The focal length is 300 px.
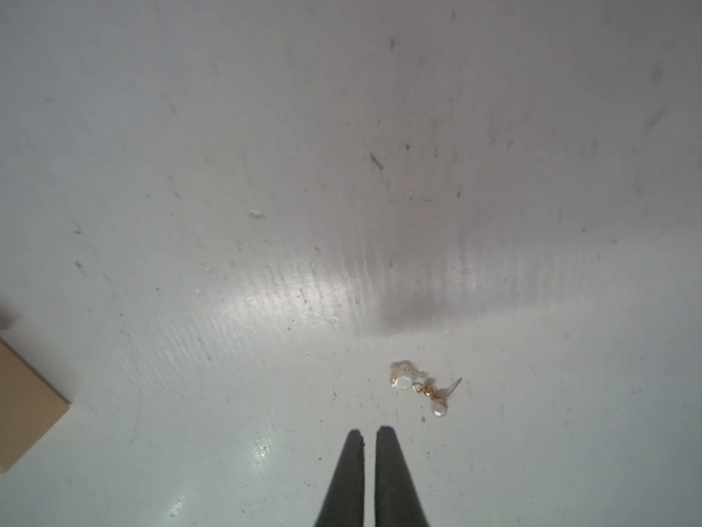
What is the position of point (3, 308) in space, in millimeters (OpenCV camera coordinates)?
(-142, 17, 115)

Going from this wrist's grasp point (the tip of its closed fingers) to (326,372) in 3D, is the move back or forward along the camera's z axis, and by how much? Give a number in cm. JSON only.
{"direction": "forward", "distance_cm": 3.2}

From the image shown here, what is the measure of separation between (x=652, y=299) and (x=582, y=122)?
0.221 ft

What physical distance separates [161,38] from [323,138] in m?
0.047

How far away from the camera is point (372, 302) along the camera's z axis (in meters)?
0.109

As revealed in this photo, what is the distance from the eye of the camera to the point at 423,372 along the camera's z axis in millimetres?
123

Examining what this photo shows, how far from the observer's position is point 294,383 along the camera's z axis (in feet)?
0.421

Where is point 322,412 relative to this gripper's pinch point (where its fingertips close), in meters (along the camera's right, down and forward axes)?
(-0.015, 0.012, 0.042)

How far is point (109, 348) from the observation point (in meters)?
0.123

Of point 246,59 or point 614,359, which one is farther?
point 614,359

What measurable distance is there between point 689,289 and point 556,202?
60 millimetres

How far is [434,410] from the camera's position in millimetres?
133

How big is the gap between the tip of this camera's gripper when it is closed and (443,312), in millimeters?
51

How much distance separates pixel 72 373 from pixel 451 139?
0.181 m

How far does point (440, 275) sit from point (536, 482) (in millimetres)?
130

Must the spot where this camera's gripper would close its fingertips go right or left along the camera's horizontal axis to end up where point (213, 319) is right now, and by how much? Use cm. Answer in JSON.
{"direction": "left", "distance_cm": 5.6}

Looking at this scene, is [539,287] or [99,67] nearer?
[99,67]

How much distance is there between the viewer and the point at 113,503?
178 millimetres

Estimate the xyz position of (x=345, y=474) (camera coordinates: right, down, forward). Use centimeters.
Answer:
(-0.1, 4.7, 6.9)

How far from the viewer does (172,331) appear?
0.386ft

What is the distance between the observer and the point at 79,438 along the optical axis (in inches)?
5.92

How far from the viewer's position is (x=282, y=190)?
0.092m

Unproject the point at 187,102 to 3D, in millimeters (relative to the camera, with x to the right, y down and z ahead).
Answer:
(-46, -42, 82)

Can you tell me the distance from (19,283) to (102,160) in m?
0.067
